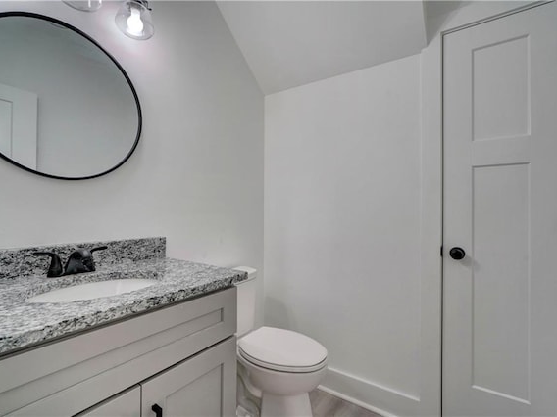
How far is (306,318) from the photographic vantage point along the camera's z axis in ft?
6.26

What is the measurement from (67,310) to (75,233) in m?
0.58

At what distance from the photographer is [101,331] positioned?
633mm

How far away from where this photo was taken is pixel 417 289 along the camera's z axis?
4.93ft

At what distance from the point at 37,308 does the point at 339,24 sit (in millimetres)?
1830

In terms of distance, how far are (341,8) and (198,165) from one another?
119cm

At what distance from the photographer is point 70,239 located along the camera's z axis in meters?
1.07

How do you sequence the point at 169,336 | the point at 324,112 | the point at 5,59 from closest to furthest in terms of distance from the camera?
1. the point at 169,336
2. the point at 5,59
3. the point at 324,112

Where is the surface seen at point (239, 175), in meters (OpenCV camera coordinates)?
(-0.27, -0.23, 1.87)

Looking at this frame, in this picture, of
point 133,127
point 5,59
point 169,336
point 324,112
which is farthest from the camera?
point 324,112

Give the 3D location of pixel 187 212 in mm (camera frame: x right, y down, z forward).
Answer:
(-509, 25, 1523)

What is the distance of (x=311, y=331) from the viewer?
6.19ft

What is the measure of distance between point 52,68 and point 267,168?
1.33m

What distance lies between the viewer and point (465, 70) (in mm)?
1406

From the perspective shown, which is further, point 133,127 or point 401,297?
point 401,297

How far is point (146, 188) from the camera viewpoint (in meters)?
1.33

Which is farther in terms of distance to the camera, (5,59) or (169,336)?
(5,59)

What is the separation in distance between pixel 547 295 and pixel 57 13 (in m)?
2.37

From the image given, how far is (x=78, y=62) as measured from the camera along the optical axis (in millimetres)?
1102

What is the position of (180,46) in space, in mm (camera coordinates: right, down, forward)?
(-534, -888, 1486)

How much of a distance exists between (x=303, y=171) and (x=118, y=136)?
3.74ft

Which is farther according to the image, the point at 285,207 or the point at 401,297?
the point at 285,207

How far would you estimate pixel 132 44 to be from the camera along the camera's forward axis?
127 cm
